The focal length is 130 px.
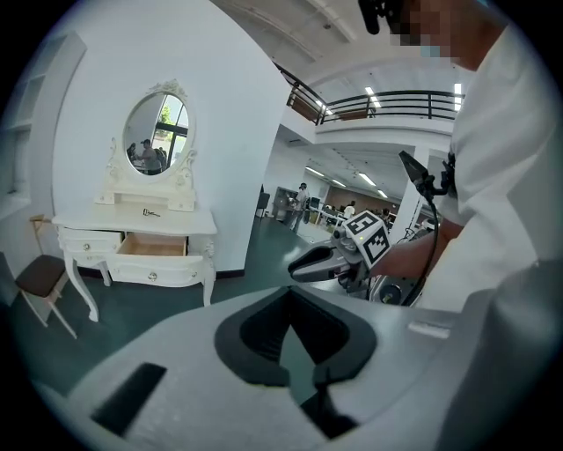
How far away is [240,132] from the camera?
3.006 feet

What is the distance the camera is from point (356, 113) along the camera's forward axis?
7.505ft

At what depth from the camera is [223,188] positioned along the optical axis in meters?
1.026

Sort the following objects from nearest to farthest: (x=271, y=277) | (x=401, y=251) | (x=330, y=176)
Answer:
(x=401, y=251)
(x=271, y=277)
(x=330, y=176)

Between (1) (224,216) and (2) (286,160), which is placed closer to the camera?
(1) (224,216)

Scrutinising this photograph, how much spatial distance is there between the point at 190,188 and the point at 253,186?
1.760ft

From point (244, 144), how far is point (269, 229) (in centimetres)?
249.4

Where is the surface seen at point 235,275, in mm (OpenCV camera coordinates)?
(-573, 588, 1423)

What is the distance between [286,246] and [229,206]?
5.924ft

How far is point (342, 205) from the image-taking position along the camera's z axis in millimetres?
5326

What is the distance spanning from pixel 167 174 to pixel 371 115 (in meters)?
3.506

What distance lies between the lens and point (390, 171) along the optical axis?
3.092m

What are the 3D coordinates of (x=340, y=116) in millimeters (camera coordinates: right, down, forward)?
(1388, -2680, 2624)

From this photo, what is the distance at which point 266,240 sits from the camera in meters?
2.676

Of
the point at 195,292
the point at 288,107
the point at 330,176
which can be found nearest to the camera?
the point at 195,292

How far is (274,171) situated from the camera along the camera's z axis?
12.495 ft

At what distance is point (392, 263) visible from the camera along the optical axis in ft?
0.787

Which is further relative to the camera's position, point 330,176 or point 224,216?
point 330,176

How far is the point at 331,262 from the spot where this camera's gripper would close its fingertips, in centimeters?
14.8

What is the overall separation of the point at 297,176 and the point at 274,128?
3.441m

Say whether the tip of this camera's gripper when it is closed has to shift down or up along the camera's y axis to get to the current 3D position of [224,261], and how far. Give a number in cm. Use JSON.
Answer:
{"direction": "down", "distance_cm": 33.1}

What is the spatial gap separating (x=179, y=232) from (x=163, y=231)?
0.080 meters

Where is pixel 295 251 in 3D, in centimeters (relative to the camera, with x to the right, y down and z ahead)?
(20.5, 54.9, 264.1)

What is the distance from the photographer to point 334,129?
2.489m

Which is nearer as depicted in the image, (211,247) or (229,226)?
(211,247)

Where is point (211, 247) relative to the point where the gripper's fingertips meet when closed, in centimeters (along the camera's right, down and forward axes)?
(-43.9, 8.0, 60.5)

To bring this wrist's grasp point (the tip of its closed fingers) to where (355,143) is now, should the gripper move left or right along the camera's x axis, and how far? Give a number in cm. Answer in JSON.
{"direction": "right", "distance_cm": 144.0}
